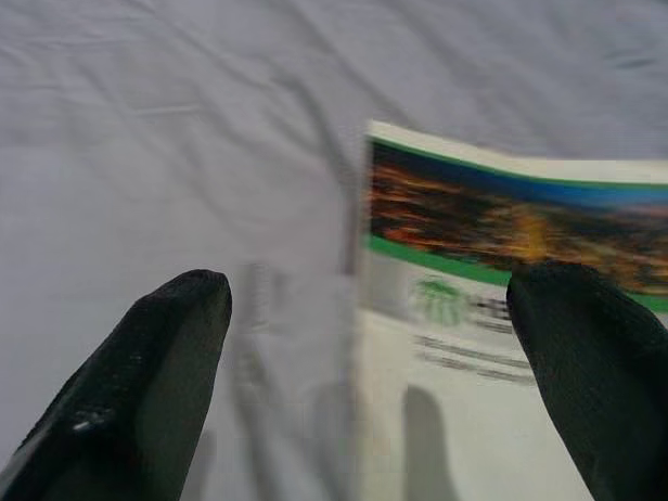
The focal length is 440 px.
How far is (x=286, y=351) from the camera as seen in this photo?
207 mm

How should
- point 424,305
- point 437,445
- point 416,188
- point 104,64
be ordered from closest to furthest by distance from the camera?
point 437,445 < point 424,305 < point 416,188 < point 104,64

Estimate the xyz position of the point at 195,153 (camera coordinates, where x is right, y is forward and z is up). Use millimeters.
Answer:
(-86, 272, 60)

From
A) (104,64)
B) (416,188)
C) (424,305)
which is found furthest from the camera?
(104,64)

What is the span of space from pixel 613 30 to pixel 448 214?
27.5cm

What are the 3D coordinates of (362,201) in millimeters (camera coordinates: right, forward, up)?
(16, 248, 28)

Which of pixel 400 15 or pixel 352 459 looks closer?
pixel 352 459

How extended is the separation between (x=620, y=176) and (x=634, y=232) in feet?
0.168

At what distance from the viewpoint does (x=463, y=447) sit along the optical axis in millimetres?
161

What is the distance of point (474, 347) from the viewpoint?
18.7cm

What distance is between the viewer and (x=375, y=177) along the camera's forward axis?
25.4cm

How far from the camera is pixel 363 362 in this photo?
18.8 centimetres

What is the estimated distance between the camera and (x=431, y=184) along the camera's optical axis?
252 millimetres

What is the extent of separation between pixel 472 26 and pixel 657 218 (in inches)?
8.50

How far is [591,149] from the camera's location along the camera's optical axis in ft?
0.968

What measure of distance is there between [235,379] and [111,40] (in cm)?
27.3

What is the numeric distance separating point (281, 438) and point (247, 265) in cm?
8.8

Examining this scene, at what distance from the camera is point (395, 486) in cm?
15.9

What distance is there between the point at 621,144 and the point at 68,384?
0.348 metres

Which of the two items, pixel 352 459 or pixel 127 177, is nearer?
pixel 352 459

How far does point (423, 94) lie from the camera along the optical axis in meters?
0.310

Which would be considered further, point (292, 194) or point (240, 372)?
point (292, 194)

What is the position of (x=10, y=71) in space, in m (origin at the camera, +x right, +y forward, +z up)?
(-0.222, 0.301, 0.123)
